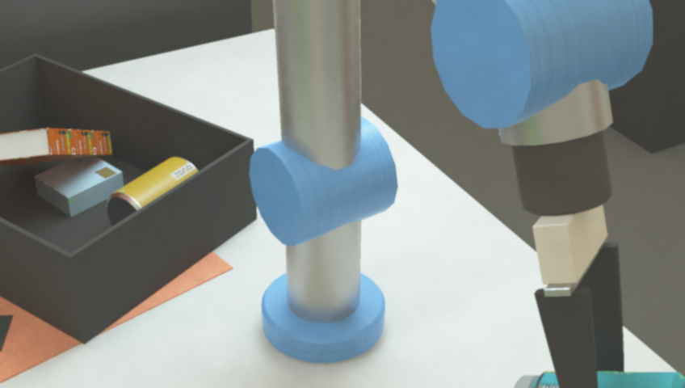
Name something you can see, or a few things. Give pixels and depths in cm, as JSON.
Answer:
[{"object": "box", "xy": [78, 183], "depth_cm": 138.2}]

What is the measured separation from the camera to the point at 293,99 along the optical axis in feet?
3.34

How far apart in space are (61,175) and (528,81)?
0.86 m

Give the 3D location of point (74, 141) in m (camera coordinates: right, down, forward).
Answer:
(-0.334, -0.065, 1.325)

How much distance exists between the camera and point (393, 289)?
126.3cm

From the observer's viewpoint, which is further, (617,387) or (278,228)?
(278,228)

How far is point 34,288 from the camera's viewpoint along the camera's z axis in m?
1.19

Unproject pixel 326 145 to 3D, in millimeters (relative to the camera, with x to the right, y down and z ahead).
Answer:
(-15, -48, 1037)

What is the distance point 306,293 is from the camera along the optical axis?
1.14 meters

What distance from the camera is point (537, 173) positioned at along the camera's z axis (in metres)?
0.76

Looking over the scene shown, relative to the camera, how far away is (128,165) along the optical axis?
1.48 metres

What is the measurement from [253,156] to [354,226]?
0.13 meters

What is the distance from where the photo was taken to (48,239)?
4.369 feet

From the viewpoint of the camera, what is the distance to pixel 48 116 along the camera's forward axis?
5.078 ft

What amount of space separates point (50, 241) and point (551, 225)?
2.545 ft

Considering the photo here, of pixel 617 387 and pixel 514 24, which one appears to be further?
pixel 617 387

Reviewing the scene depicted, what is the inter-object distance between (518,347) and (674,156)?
1.69 metres

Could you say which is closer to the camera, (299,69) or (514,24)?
(514,24)
